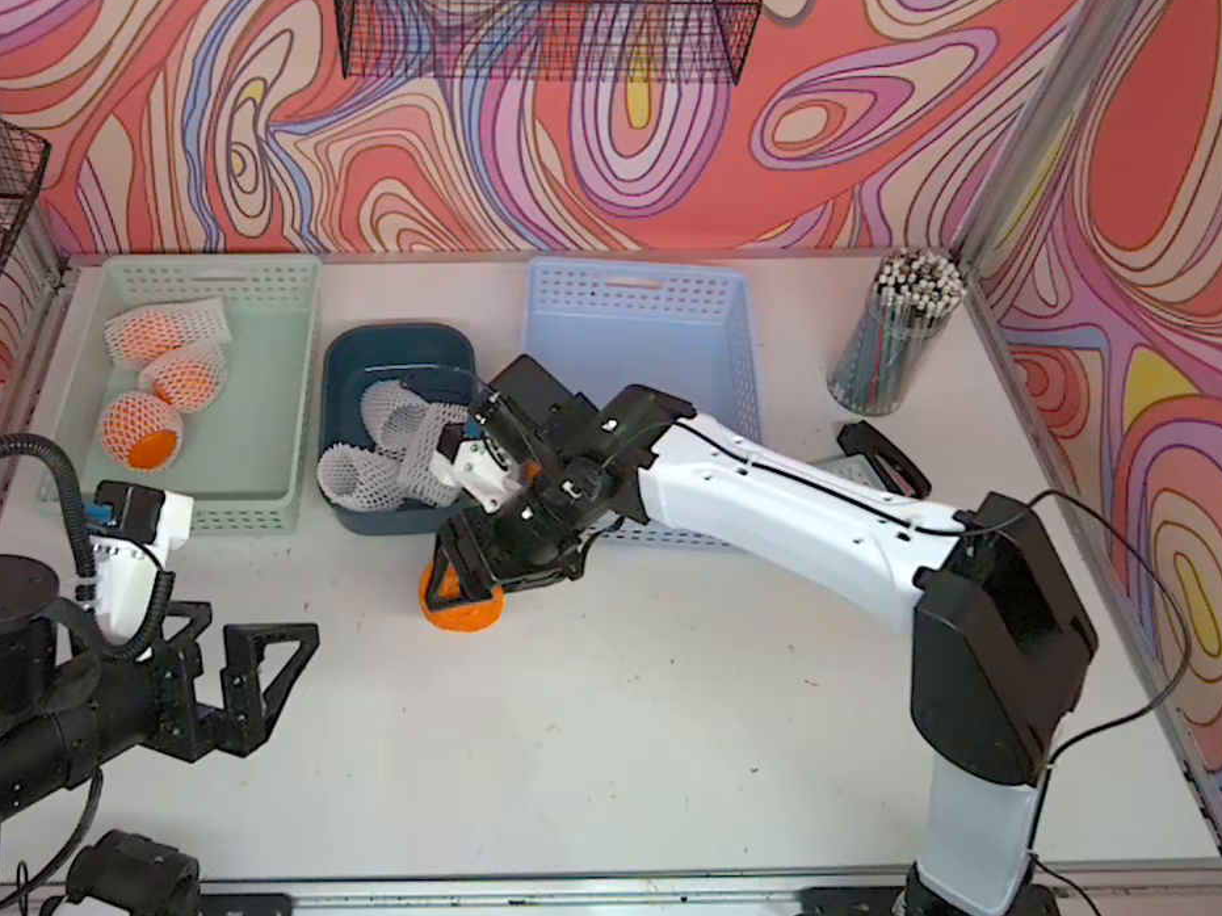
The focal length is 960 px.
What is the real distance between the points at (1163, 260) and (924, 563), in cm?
63.6
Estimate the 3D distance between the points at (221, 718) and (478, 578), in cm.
24.5
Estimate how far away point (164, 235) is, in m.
1.23
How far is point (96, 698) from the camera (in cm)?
48.9
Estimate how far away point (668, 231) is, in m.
1.24
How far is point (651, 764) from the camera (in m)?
0.84
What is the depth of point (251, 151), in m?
1.14
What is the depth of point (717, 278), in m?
1.10
